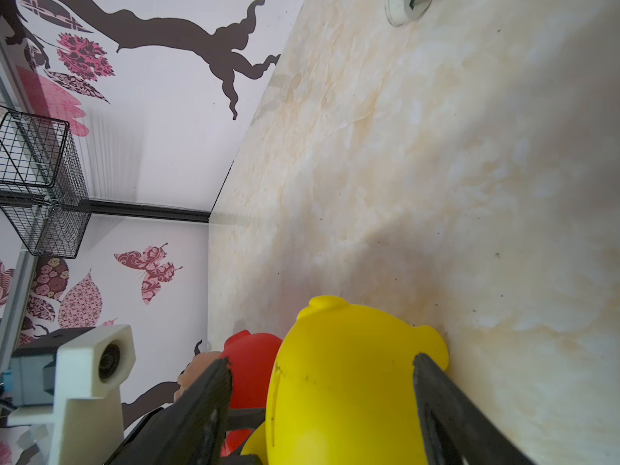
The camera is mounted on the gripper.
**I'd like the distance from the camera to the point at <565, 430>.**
about 11.8 cm

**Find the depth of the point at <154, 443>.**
about 6.3 cm

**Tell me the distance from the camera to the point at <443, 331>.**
about 17.1 cm

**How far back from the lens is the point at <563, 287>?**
about 12.0 cm

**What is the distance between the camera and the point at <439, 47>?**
about 18.5 cm

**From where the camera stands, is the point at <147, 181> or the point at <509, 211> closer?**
the point at <509, 211>

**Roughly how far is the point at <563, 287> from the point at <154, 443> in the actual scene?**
about 16.8 cm

